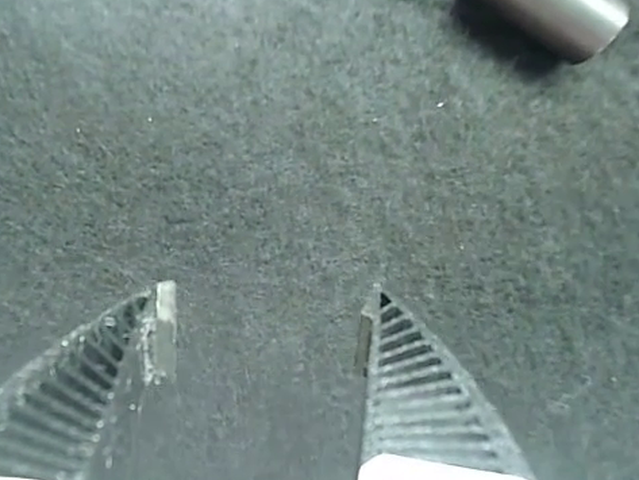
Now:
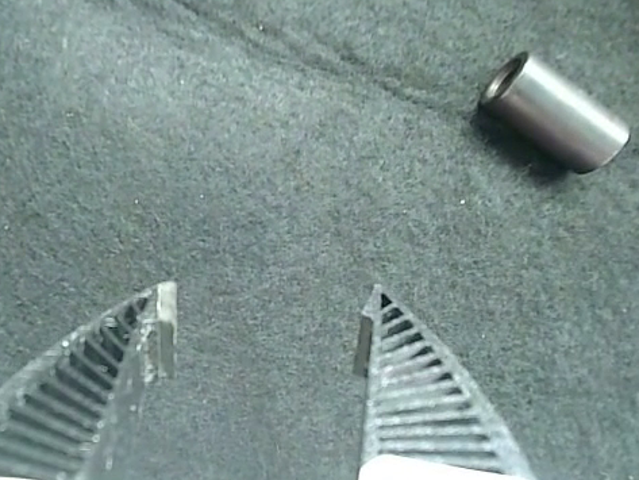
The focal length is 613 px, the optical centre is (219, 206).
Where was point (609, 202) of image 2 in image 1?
[606, 93]
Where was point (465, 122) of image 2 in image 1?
[444, 13]
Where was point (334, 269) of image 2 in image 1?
[299, 187]
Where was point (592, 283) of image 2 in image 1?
[582, 183]
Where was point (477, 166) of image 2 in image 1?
[457, 63]
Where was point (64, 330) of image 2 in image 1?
[14, 271]
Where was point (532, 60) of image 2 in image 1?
out of view
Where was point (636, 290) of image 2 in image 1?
[631, 187]
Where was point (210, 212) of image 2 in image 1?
[159, 136]
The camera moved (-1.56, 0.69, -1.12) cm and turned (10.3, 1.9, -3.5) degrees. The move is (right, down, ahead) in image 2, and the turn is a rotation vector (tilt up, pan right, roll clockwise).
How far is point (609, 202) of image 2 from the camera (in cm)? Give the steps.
In image 1: (606, 93)
Lens distortion: small
Corrected for the turn = (606, 93) rotated by (-10.3, -1.9, 3.5) degrees = (576, 228)
Parallax in x = 576 - 609 = -33 px
Pixels from centre = 576 - 219 = 357 px
Depth = (focal length · move right - pixels from centre · move ahead) / parallax = (613 · (-1.56) - 357 · (-1.12)) / (-33) = (-956.28 - (-399.84)) / (-33) = -556.44 / (-33) = 16.9 cm
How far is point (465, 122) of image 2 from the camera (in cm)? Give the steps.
In image 1: (444, 13)
Lens distortion: small
Corrected for the turn = (444, 13) rotated by (-10.3, -1.9, 3.5) degrees = (421, 143)
Parallax in x = 421 - 465 = -44 px
Pixels from centre = 421 - 219 = 202 px
Depth = (focal length · move right - pixels from centre · move ahead) / parallax = (613 · (-1.56) - 202 · (-1.12)) / (-44) = (-956.28 - (-226.24)) / (-44) = -730.04 / (-44) = 16.6 cm
